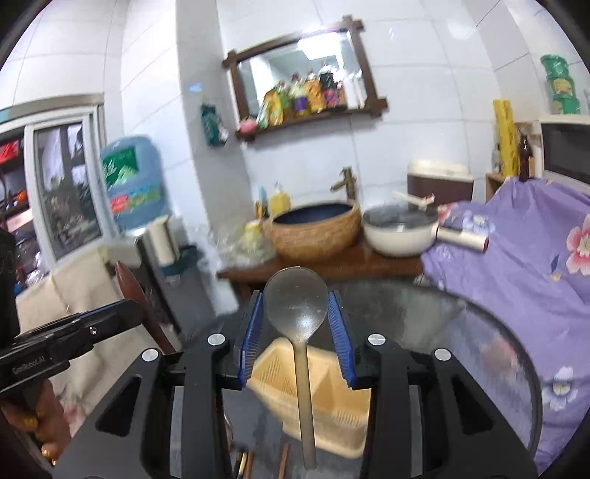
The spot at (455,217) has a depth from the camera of 62.1 cm.
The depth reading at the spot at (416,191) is 80.4 cm.
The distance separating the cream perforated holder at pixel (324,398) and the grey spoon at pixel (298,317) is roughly 19.1 cm.
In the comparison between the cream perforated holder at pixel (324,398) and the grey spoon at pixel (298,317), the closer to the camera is the grey spoon.
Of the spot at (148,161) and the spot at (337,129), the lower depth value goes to the spot at (148,161).
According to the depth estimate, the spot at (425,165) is 76.1 cm from the camera.
